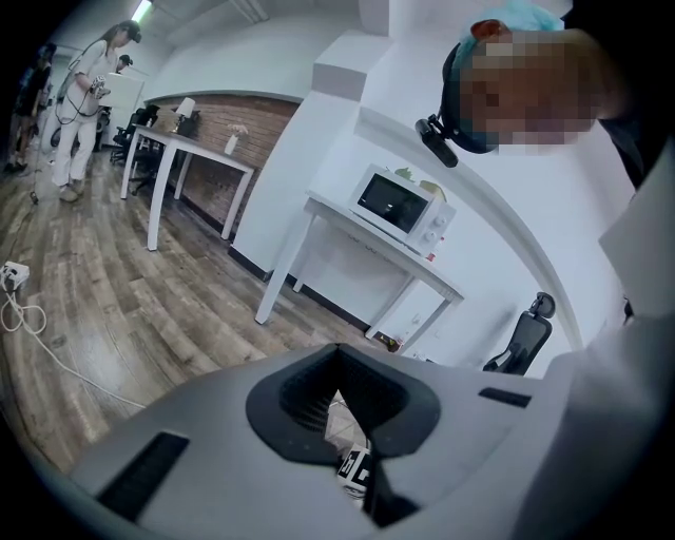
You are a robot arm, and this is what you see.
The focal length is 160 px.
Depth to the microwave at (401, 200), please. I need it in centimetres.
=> From the viewpoint of this photo, the microwave at (401, 200) is 62 centimetres away.
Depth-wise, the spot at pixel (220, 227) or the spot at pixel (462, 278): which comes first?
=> Measured from the camera, the closer of the spot at pixel (220, 227) and the spot at pixel (462, 278) is the spot at pixel (462, 278).
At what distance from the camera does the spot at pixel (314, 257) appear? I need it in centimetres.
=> From the viewpoint of this photo, the spot at pixel (314, 257) is 125 centimetres away.
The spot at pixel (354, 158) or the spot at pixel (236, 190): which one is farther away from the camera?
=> Seen from the camera, of the spot at pixel (354, 158) and the spot at pixel (236, 190) the further one is the spot at pixel (236, 190).
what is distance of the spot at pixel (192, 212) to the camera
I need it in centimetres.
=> Relative to the camera, the spot at pixel (192, 212) sits at a depth of 143 centimetres.
